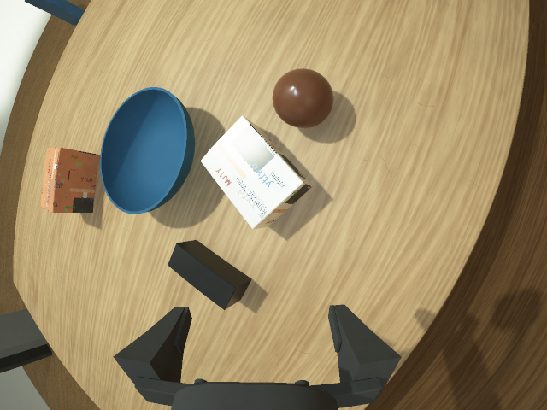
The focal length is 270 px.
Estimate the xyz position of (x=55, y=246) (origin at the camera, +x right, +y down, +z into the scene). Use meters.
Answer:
(-0.442, 0.084, 0.430)

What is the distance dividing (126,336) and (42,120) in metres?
0.544

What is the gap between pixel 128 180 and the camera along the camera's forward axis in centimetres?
32.3

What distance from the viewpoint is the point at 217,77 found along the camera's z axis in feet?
0.997

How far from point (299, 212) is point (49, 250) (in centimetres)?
54.3

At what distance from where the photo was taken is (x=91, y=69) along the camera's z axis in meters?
0.405

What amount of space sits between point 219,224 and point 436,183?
22.8 centimetres

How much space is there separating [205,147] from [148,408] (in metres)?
0.443

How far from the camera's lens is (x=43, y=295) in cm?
46.5

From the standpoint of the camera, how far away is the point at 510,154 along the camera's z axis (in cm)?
44.7

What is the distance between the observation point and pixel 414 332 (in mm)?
226

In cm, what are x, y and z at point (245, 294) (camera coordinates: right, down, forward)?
(-3.0, 9.7, 28.6)

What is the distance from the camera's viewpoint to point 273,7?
0.924ft

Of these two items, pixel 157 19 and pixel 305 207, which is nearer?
pixel 305 207

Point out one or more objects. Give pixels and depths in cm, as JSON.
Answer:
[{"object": "ball", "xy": [302, 98], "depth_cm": 21.3}, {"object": "box", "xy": [255, 173], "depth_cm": 24.0}, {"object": "block", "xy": [208, 273], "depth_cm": 25.8}, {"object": "bowl", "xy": [147, 151], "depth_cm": 33.2}]

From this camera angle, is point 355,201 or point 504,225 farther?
point 504,225

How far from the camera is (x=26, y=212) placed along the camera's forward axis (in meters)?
0.497

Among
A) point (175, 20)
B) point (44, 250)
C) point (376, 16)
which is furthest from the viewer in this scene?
point (44, 250)
